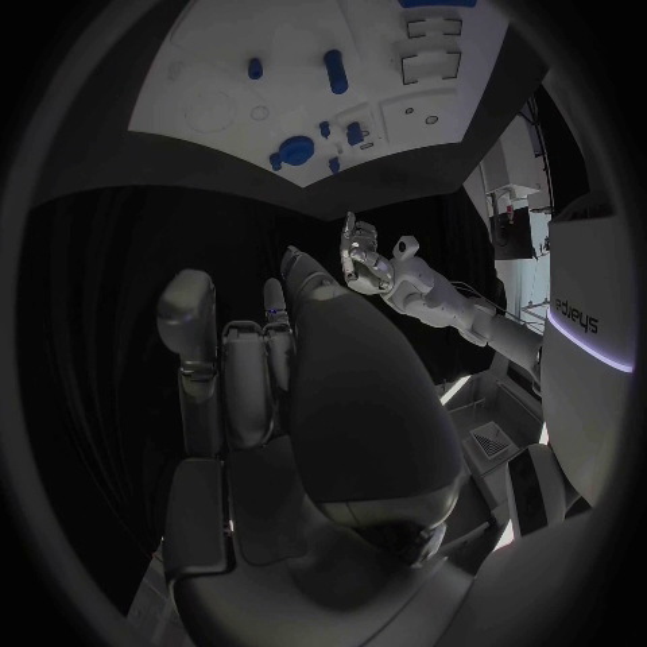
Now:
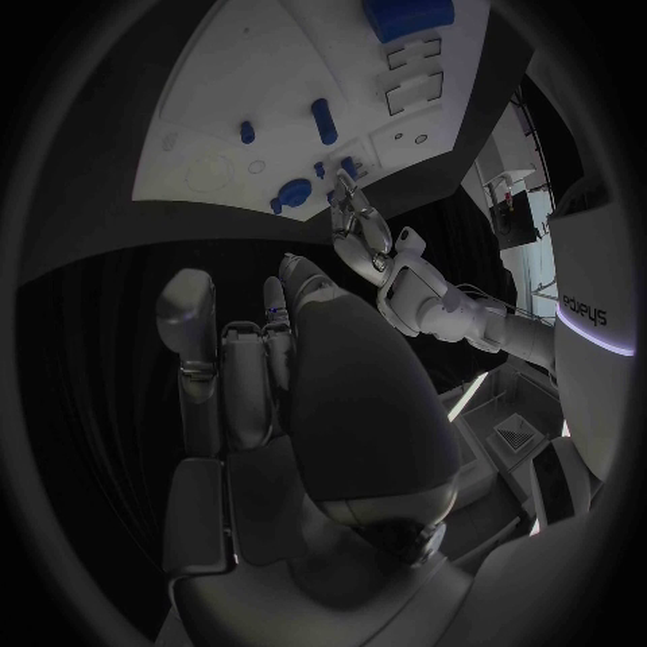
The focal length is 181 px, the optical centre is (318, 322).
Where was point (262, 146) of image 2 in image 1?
[268, 90]
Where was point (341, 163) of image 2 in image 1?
[348, 128]
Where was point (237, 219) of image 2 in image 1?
[234, 170]
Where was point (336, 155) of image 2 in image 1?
[343, 117]
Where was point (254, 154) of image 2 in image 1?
[258, 98]
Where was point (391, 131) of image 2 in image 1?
[402, 104]
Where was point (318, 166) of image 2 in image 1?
[324, 126]
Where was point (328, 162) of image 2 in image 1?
[334, 123]
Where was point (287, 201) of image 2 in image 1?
[288, 158]
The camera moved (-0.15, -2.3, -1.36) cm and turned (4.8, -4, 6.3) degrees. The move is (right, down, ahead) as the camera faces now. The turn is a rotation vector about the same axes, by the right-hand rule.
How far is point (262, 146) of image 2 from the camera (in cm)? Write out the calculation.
In image 1: (268, 90)
Lens distortion: too large to triangulate
Depth by eye ≈ 15.8 cm
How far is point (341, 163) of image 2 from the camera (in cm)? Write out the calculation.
In image 1: (348, 128)
Lens distortion: too large to triangulate
Depth by eye ≈ 24.1 cm
